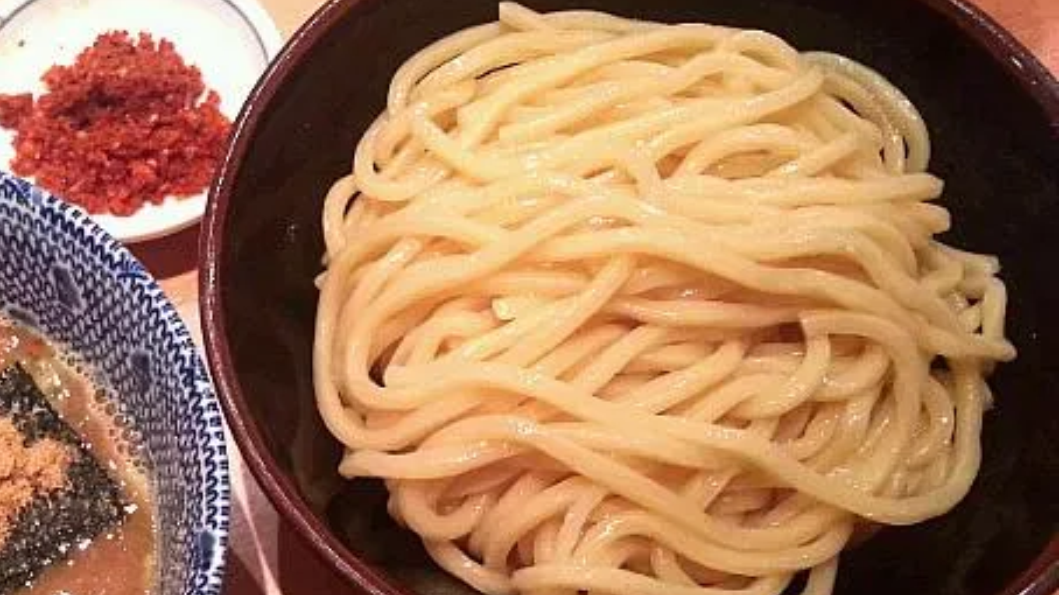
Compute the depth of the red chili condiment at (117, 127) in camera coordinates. That's 20.4 in.
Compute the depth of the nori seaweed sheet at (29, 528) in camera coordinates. That's 16.6 in.
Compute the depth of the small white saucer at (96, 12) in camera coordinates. That's 21.6 in.
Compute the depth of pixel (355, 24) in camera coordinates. That's 16.9 in.
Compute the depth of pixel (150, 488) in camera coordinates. That's 16.6 in.
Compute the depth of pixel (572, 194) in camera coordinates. That's 16.5 in.
